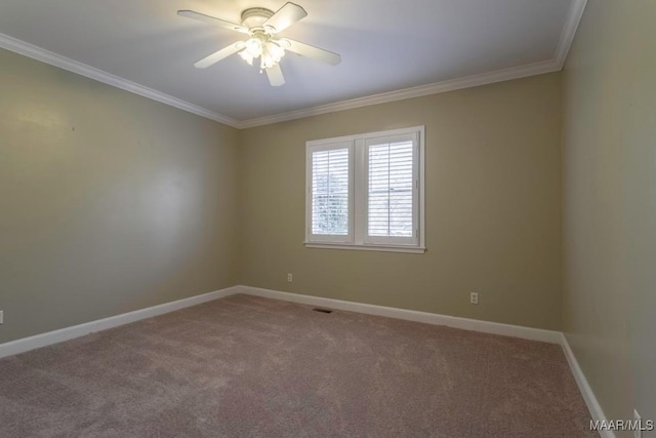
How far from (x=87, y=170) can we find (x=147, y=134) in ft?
2.68

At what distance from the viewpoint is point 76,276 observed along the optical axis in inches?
128

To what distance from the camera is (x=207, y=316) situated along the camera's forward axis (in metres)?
3.94

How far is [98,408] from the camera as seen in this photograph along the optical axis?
2020 millimetres

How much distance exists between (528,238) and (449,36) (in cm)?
204

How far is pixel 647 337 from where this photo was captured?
1248 mm

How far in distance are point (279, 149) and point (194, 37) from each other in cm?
221

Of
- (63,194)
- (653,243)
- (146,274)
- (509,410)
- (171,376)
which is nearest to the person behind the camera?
(653,243)

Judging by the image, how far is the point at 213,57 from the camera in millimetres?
2527

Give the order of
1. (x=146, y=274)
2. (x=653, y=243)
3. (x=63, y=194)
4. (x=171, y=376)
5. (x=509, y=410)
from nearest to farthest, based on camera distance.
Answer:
(x=653, y=243) → (x=509, y=410) → (x=171, y=376) → (x=63, y=194) → (x=146, y=274)

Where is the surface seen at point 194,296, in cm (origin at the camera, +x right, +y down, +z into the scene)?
(-184, 107, 446)

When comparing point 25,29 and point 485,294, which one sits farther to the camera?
point 485,294

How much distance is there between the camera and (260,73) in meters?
3.38

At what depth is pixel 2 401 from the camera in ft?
6.84

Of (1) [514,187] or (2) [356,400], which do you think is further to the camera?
(1) [514,187]

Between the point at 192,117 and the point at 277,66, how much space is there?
2327 mm

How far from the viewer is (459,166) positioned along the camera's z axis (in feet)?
11.7

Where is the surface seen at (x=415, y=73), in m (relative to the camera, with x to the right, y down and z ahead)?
(0.91, -1.52, 3.38)

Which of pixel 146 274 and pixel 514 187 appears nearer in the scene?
pixel 514 187

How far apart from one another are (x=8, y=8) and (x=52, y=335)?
2.73 meters

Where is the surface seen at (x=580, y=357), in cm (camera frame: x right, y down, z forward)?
(180, 98, 231)

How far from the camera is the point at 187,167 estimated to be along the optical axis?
4.38 m

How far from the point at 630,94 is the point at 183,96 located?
4.21m
